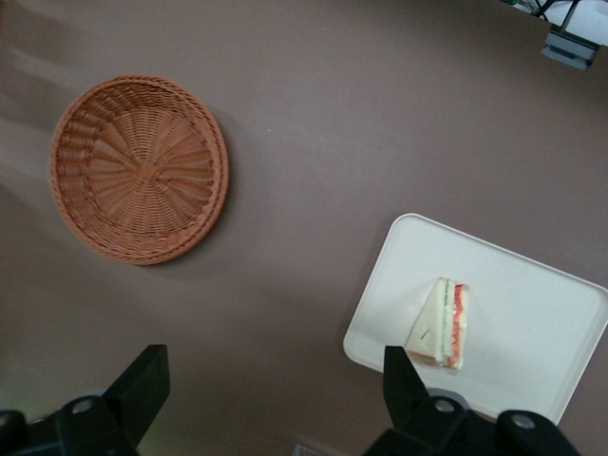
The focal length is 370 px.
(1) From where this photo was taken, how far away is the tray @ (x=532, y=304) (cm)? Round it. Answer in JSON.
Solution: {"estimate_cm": 59}
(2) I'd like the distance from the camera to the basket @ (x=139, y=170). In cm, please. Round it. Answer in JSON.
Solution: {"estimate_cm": 61}
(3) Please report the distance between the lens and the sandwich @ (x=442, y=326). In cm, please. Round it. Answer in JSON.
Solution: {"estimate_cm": 60}
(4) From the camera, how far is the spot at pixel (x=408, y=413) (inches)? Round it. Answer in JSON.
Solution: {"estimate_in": 4}
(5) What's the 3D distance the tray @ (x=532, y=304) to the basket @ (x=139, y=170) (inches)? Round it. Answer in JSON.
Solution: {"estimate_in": 27}
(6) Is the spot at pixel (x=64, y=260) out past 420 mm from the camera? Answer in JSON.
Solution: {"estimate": true}
